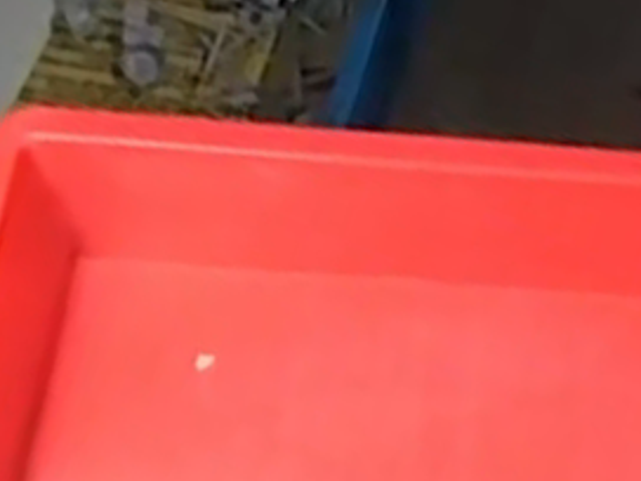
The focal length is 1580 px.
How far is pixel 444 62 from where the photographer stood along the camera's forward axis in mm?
1517

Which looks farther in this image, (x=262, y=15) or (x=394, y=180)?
(x=262, y=15)

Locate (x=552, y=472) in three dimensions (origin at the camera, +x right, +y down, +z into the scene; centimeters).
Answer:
(8.7, 8.7, 59.1)

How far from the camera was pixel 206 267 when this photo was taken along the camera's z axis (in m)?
0.648

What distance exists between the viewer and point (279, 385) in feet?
2.037

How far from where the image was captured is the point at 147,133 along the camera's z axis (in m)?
0.586

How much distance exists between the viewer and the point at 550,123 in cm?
152.5

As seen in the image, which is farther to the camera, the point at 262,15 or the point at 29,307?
the point at 262,15

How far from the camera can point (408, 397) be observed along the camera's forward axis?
60.9 cm

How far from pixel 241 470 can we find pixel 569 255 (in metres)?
0.150

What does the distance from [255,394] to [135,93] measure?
0.976m

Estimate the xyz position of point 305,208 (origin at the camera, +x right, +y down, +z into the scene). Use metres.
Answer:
(-0.006, -0.012, 0.606)

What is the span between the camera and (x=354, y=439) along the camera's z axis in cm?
60.3

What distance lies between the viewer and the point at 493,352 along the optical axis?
0.613 metres

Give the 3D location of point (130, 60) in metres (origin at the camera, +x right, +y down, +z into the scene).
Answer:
(-0.184, -0.176, 1.563)

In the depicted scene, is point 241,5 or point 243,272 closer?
point 243,272

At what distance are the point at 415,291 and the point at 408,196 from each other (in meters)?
0.056

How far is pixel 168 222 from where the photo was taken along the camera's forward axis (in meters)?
0.625

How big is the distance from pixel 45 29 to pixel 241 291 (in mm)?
999

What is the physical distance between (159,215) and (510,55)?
0.959m

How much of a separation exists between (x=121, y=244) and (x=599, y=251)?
0.192 metres
